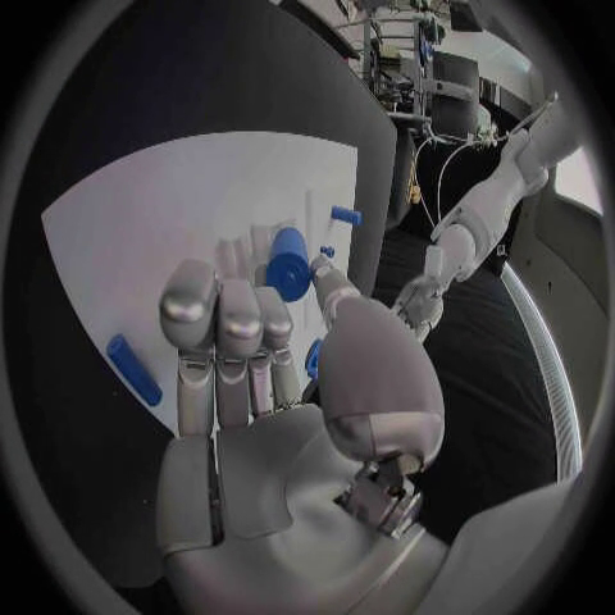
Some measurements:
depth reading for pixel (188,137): 7.7cm
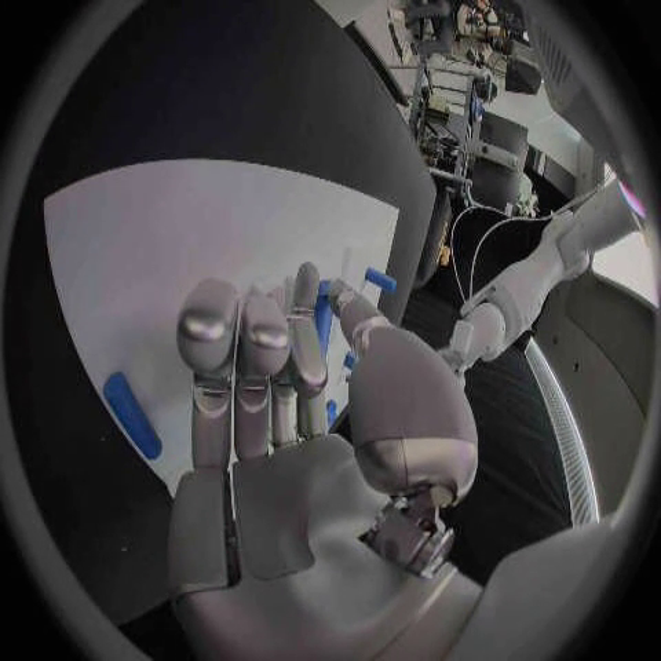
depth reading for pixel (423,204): 42.0cm
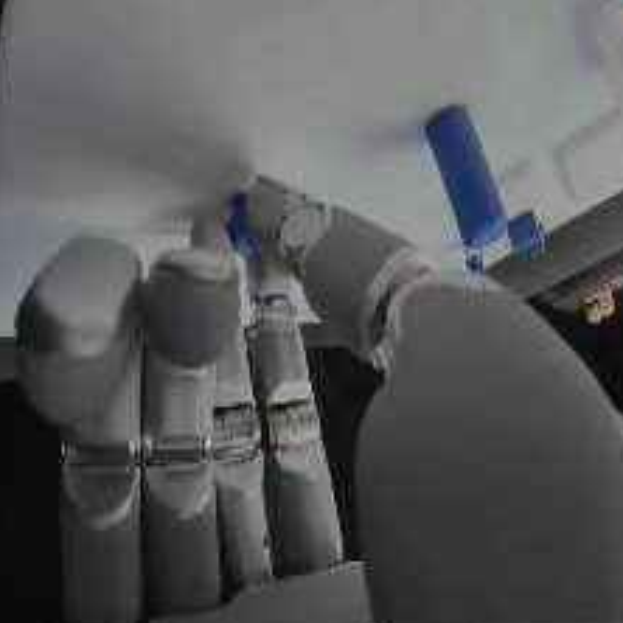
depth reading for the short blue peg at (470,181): 11.2cm
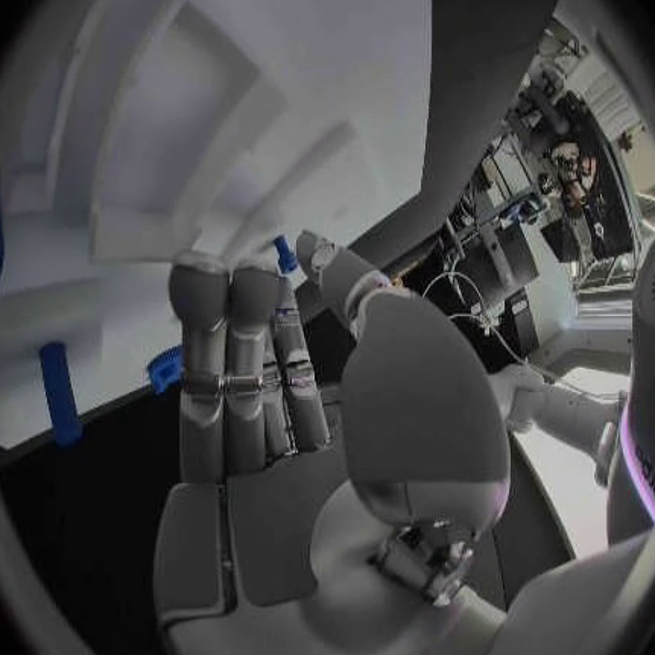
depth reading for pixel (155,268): 8.7cm
